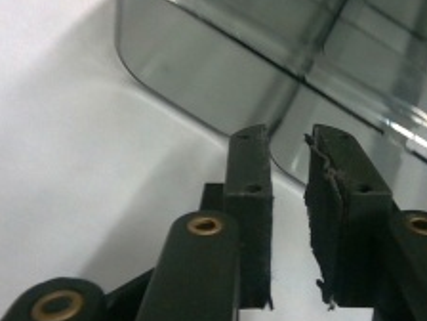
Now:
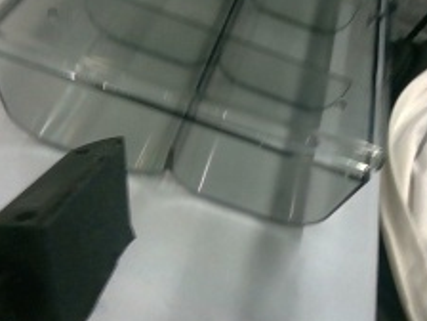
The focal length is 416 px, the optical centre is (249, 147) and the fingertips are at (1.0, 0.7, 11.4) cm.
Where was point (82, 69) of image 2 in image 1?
[207, 8]
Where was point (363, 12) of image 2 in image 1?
out of view
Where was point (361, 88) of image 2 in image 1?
out of view
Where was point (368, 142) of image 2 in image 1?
out of view
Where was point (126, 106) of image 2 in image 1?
[236, 54]
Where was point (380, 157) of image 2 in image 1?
out of view
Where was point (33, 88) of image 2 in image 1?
[152, 21]
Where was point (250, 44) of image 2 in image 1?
[358, 28]
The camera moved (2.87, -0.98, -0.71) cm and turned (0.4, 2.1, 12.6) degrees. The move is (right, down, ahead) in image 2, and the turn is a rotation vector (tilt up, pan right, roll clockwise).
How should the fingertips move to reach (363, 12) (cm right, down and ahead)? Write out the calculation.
Match in image 1: out of view, so can't triangulate
Depth by eye ≈ 20.4 cm
Right of the camera = (x − centre x) × depth ÷ focal length = (363 − 249) × 20.4 ÷ 416 = 5.6 cm
Down from the camera = (y − centre y) × depth ÷ focal length = (12 − 147) × 20.4 ÷ 416 = -6.6 cm
From the fingertips = (right, down, depth) − fingertips = (5.6, -6.6, 20.4) − (1.0, 0.7, 11.4) = (4.6, -7.3, 9.0) cm
Between the fingers? no
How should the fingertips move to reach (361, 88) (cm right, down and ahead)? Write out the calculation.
Match in image 1: out of view, so can't triangulate
Depth by eye ≈ 16.4 cm
Right of the camera = (x − centre x) × depth ÷ focal length = (361 − 249) × 16.4 ÷ 416 = 4.4 cm
Down from the camera = (y − centre y) × depth ÷ focal length = (88 − 147) × 16.4 ÷ 416 = -2.3 cm
From the fingertips = (right, down, depth) − fingertips = (4.4, -2.3, 16.4) − (1.0, 0.7, 11.4) = (3.4, -3.0, 5.0) cm
Between the fingers? no
